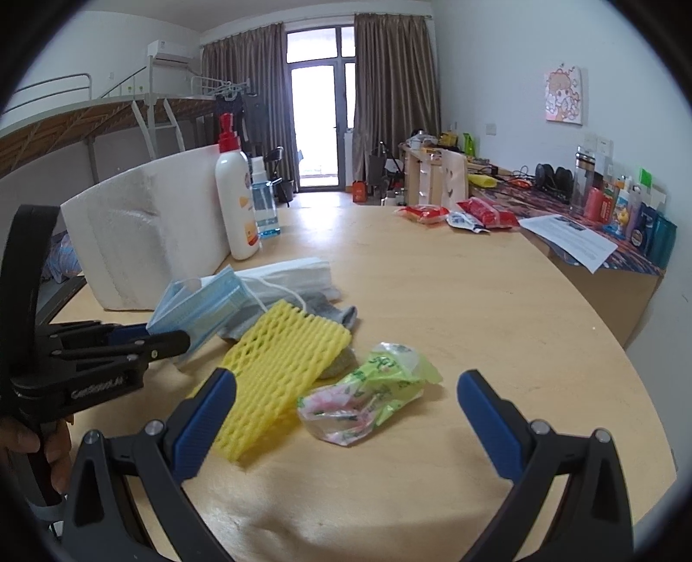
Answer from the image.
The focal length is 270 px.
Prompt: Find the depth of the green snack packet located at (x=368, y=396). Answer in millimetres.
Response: 137 millimetres

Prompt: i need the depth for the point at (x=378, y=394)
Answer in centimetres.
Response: 13.8 centimetres

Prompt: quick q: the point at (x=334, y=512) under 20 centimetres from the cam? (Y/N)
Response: Y

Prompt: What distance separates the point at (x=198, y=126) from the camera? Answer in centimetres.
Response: 283.2 centimetres

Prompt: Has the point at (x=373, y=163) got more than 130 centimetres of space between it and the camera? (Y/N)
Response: Y

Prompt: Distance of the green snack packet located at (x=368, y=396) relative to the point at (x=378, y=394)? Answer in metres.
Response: 0.006 metres

